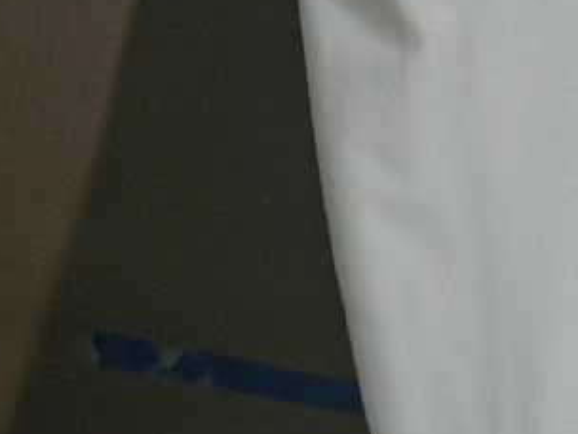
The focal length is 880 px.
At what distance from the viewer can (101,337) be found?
260 mm

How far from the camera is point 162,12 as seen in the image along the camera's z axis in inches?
9.59

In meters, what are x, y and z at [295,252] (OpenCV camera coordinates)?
(0.002, 0.010, 0.262)

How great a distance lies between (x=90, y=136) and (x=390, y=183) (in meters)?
0.104

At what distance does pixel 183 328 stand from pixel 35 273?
0.043 metres

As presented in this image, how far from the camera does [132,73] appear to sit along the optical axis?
24.6 centimetres

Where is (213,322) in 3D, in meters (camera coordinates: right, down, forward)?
(-0.021, 0.030, 0.264)

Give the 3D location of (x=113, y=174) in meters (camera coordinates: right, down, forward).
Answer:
(-0.048, -0.012, 0.251)

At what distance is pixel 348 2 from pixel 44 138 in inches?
3.83

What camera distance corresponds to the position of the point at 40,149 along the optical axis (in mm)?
247

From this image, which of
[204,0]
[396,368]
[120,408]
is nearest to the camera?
[396,368]

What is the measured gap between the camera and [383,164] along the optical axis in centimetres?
17.7

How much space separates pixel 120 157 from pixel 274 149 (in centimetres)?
4.2

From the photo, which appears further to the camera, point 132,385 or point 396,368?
point 132,385

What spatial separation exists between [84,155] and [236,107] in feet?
0.141

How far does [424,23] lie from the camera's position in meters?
0.192

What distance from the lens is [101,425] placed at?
0.872 ft

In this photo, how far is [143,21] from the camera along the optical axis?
0.799 ft

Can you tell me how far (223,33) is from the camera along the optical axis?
0.810ft

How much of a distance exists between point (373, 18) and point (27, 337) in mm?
135

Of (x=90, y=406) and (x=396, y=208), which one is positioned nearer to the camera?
(x=396, y=208)

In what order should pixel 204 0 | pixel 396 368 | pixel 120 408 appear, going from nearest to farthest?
pixel 396 368
pixel 204 0
pixel 120 408

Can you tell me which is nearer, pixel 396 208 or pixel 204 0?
pixel 396 208
